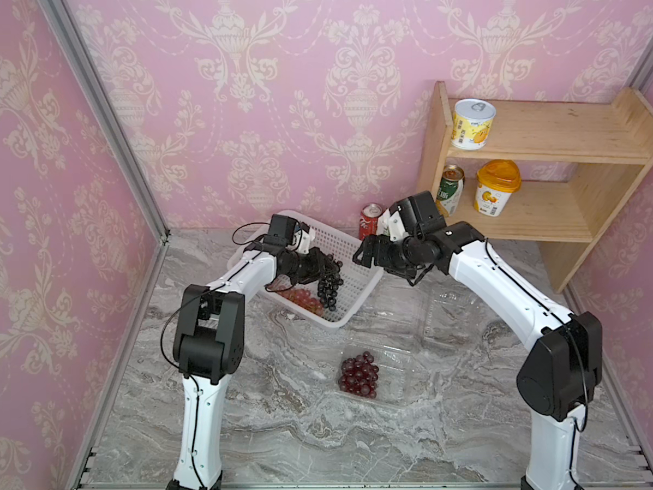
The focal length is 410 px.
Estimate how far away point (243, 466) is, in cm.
81.9
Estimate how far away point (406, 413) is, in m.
0.884
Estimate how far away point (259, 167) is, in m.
1.091
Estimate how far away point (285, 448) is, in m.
0.841
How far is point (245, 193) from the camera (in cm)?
116.6
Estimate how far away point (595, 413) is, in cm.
88.4
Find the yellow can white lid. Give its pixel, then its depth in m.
(472, 120), 0.728 m
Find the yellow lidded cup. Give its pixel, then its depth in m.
(497, 179), 0.896 m
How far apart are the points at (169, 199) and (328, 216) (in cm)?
46.5
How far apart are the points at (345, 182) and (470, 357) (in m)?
0.563
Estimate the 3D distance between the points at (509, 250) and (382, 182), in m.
0.429
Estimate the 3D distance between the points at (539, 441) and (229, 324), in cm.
49.7
